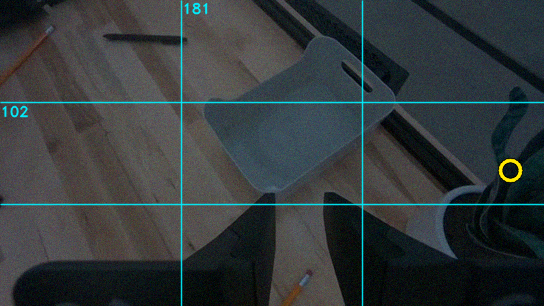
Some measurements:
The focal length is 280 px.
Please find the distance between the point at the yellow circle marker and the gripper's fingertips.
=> I estimate 19.4 centimetres.
